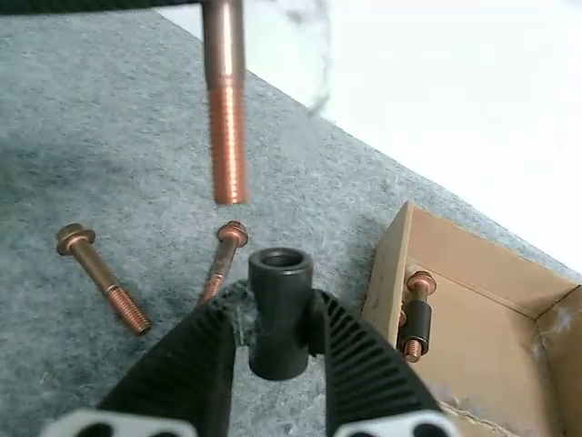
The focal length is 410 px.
Find the depth of the point at (56, 141). Measure in cm. Round it.
Answer: 31
Find the depth of the point at (105, 187). Measure in cm. Round it.
Answer: 29
Find the depth of the point at (289, 372). Measure in cm. Round it.
Answer: 12
Find the depth of the point at (296, 216). Measure in cm. Round it.
Answer: 35
